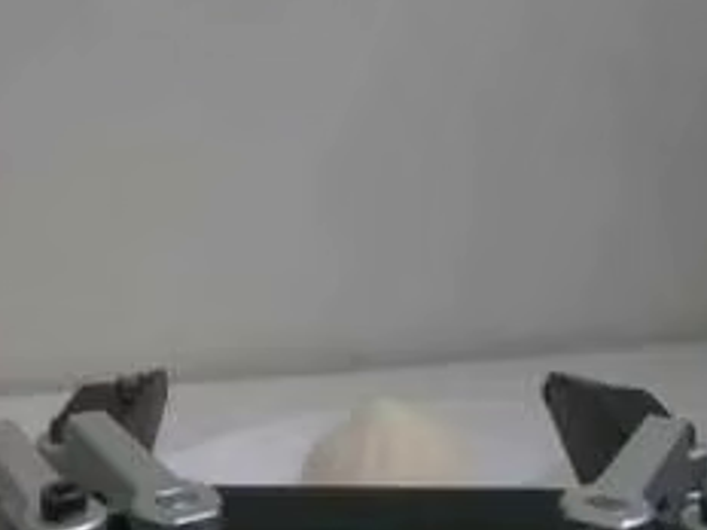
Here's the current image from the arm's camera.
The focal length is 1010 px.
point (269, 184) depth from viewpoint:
68 cm.
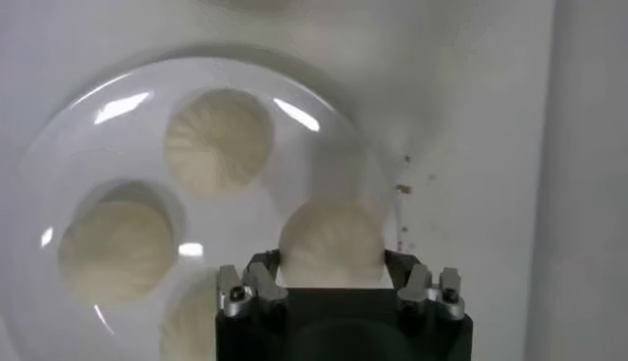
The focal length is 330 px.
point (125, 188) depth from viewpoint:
27 cm.
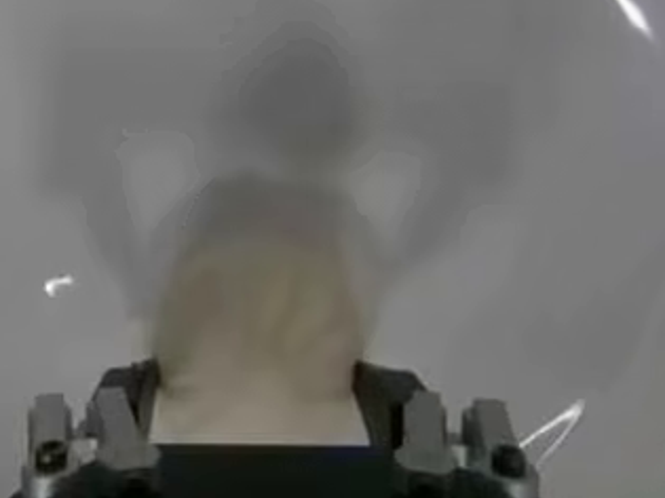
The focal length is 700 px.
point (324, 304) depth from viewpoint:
26 cm.
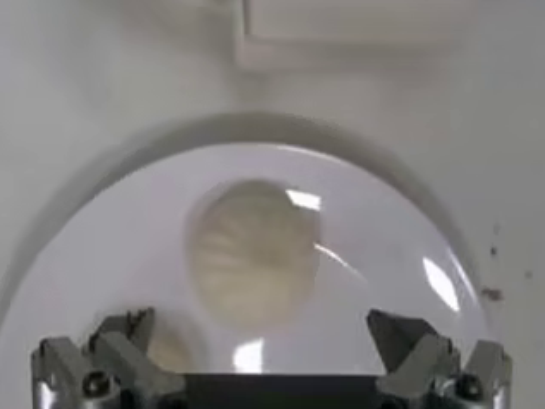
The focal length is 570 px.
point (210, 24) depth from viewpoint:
38 cm.
